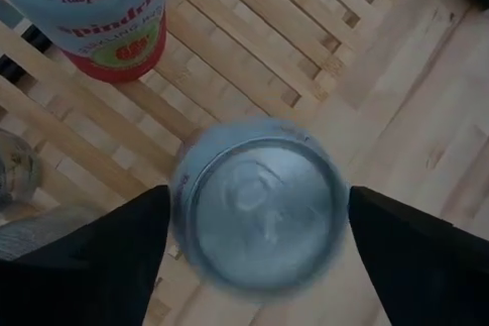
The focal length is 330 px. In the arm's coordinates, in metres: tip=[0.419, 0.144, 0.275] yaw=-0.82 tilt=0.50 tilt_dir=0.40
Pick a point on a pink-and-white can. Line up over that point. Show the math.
Pink-and-white can: at (257, 216)
Going straight down, the gripper lands at: (264, 204)
Gap right in the picture: about -0.006 m
Gap up in the picture: about -0.002 m
Picture right, in the arm's axes = (cos(yaw), sin(yaw)) = (cos(-0.82), sin(-0.82)) = (0.682, -0.731)
Picture up, in the arm's axes = (-sin(yaw), cos(yaw)) = (0.731, 0.682)
Move = gap right * picture right + gap up * picture up = -0.006 * (0.682, -0.731) + (-0.002) * (0.731, 0.682) = (-0.006, 0.003) m
Target = tip + move = (0.419, 0.144) + (-0.006, 0.003) = (0.413, 0.147) m
Distance to move = sqrt((-0.006)^2 + 0.003^2) = 0.007 m
Lined up to begin with (within 0.02 m)? 0.007 < 0.02, so yes
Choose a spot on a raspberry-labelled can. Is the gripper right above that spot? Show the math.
Raspberry-labelled can: at (96, 13)
Going straight down, the gripper lands at: (264, 204)
Gap right in the picture: about -0.059 m
Gap up in the picture: about 0.069 m
Picture right, in the arm's axes = (cos(yaw), sin(yaw)) = (cos(-0.82), sin(-0.82)) = (0.682, -0.731)
Picture up, in the arm's axes = (-sin(yaw), cos(yaw)) = (0.731, 0.682)
Move = gap right * picture right + gap up * picture up = -0.059 * (0.682, -0.731) + 0.069 * (0.731, 0.682) = (0.010, 0.090) m
Target = tip + move = (0.419, 0.144) + (0.010, 0.090) = (0.429, 0.234) m
Distance to move = sqrt(0.010^2 + 0.090^2) = 0.091 m
Lined up (within 0.02 m)? 0.091 >= 0.02, so no
